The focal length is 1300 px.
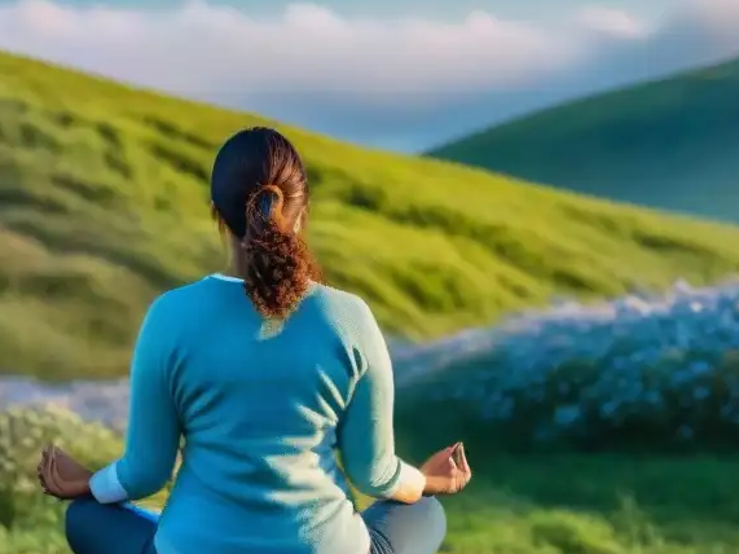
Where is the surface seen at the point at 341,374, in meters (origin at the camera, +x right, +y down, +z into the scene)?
(-0.11, 0.37, 4.94)

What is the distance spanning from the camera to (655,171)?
45.3 m

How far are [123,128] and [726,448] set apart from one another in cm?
1607

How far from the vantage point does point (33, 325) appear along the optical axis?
16984 mm

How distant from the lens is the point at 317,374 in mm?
4899

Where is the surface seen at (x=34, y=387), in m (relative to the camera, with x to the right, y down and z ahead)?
(-3.74, 1.23, 14.25)

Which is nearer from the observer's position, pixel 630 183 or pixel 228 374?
pixel 228 374

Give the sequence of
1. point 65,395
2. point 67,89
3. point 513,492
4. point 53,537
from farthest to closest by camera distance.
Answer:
1. point 67,89
2. point 65,395
3. point 513,492
4. point 53,537

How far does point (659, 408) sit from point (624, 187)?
34.1 meters

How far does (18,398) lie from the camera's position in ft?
38.5

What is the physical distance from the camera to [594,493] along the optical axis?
35.5 ft

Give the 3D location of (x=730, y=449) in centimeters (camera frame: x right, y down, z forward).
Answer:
(317, 152, 1167)

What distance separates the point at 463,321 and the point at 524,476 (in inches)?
391

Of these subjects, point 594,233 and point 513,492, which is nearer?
point 513,492

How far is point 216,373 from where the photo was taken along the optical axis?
4.87 meters

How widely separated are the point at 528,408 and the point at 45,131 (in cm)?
1304

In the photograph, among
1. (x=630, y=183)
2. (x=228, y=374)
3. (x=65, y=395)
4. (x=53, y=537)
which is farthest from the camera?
(x=630, y=183)

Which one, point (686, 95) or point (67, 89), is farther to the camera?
point (686, 95)

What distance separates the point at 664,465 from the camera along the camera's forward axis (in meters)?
11.3

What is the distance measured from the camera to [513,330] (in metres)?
16.0

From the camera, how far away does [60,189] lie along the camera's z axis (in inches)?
839

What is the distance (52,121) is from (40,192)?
3.39 metres

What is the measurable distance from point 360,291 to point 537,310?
111 inches
